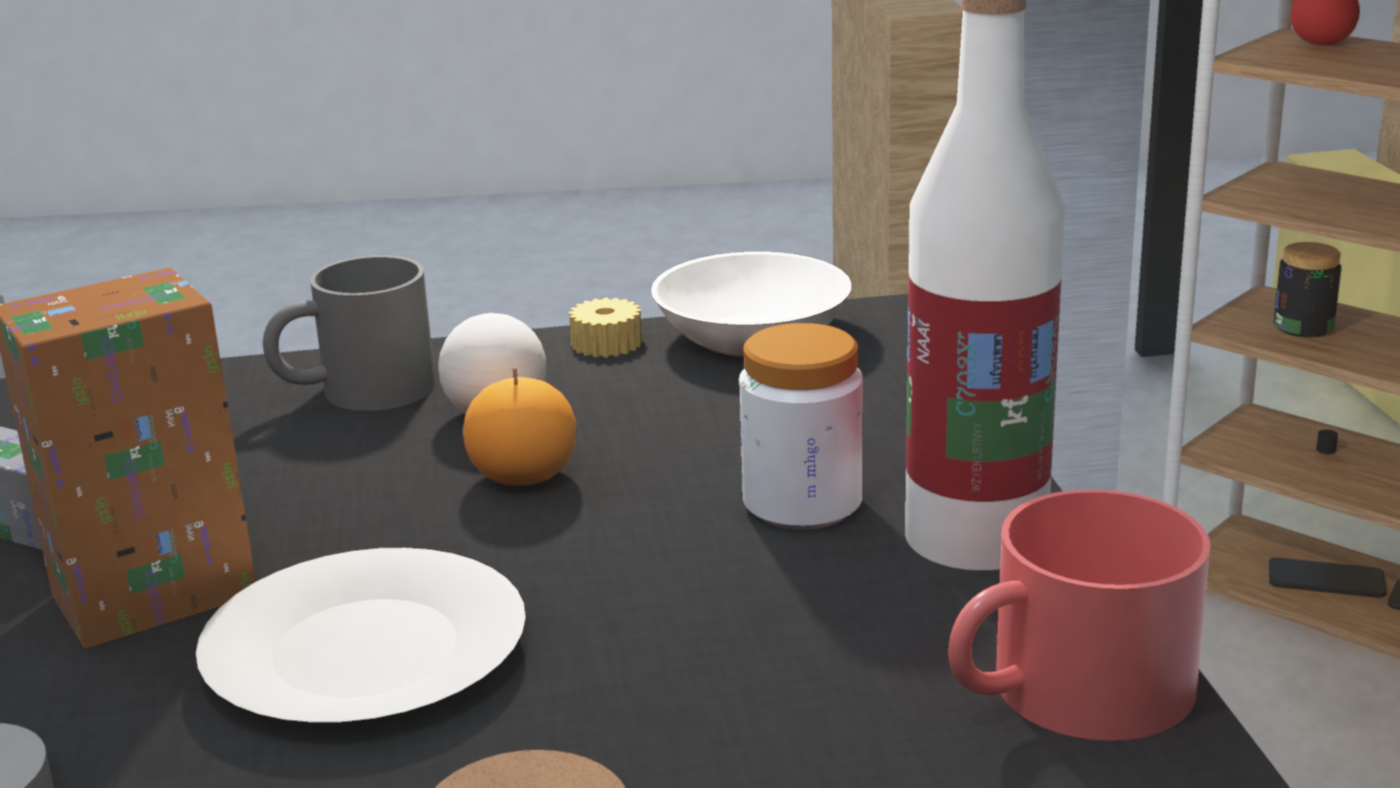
**Can you tell me which is farther away, the spot at (x=455, y=50) or the ball near (x=488, y=356)?**
The spot at (x=455, y=50).

**Can you tell me which is farther away, the mug near (x=1093, y=630) or the jar near (x=801, y=425)?**
The jar.

**Can you tell me which is farther away, the bowl near (x=748, y=296) or the spot at (x=958, y=454)?**
The bowl near (x=748, y=296).

**Can you tell me which is farther away, the spot at (x=684, y=305) or the spot at (x=614, y=693)?**
The spot at (x=684, y=305).

**Can you tell me which is farther away, the spot at (x=299, y=488) or the spot at (x=169, y=610)?**
The spot at (x=299, y=488).

**How far is the jar near (x=801, y=425) from the ball near (x=488, y=356)?**
0.229 m.

**Not the pixel distance, the real one: how far is the spot at (x=1016, y=61) from the mug near (x=1093, y=630)?**
0.271 m.

